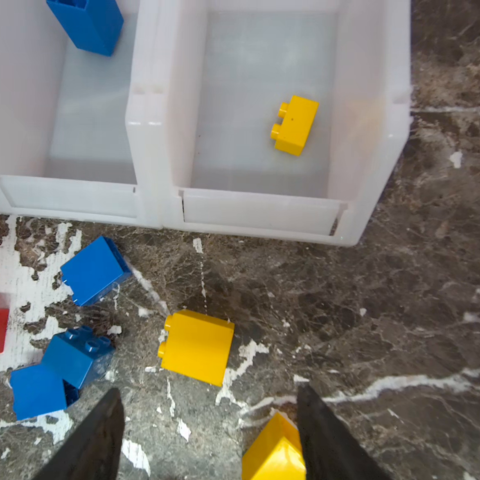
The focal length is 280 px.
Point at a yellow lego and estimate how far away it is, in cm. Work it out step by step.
Pixel: (195, 348)
Opposite edges: (167, 338), (228, 355)
Size in pixels = √((228 - 167)² + (355 - 338)²) = 63 px
True size ≈ 3.8 cm
Distance = focal length · true size / size in pixels = 280 · 3.8 / 63 = 16.9 cm
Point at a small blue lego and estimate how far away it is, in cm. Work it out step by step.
Pixel: (94, 271)
Opposite edges: (71, 288), (119, 253)
Size in pixels = √((119 - 71)² + (288 - 253)²) = 59 px
True size ≈ 4.2 cm
Distance = focal length · true size / size in pixels = 280 · 4.2 / 59 = 19.9 cm
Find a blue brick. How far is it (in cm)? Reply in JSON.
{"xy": [45, 394], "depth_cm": 19.1}
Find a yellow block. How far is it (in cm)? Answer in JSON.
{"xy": [274, 466], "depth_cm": 15.4}
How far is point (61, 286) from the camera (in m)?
0.21
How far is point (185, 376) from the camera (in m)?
0.20
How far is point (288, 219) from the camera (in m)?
0.16
